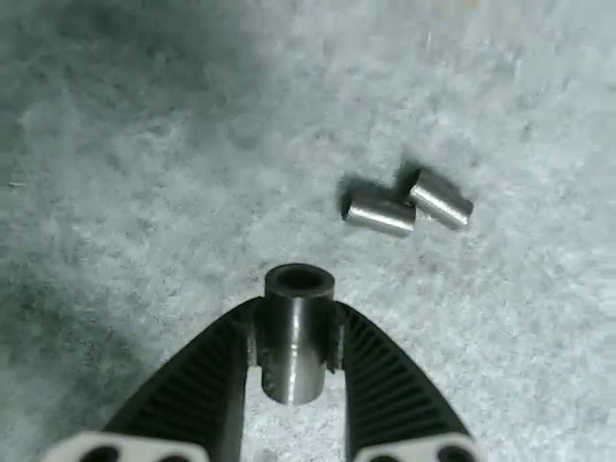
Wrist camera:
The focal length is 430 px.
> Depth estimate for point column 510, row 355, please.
The distance from the camera to point column 510, row 355 is 0.25 metres.
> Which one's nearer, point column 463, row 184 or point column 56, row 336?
Between point column 463, row 184 and point column 56, row 336, the lens is nearest to point column 56, row 336.
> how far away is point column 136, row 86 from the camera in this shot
Judging by eye, point column 136, row 86 is 0.20 metres from the camera.
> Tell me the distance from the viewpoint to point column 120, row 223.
In this image, the depth of point column 120, row 223 is roughly 0.20 metres.
